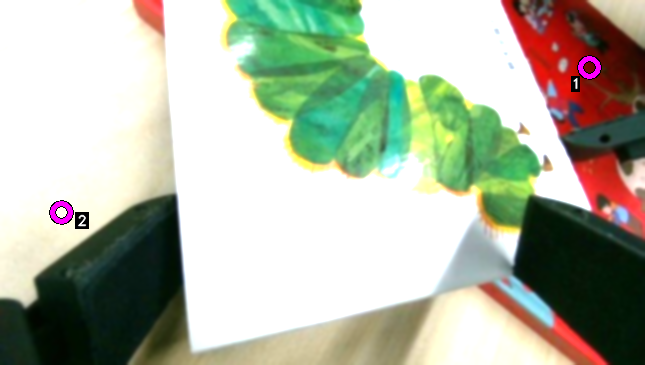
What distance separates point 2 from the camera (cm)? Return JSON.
{"answer_cm": 9}
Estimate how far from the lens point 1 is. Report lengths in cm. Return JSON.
{"answer_cm": 16}
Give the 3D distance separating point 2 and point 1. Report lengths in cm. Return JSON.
{"answer_cm": 22}
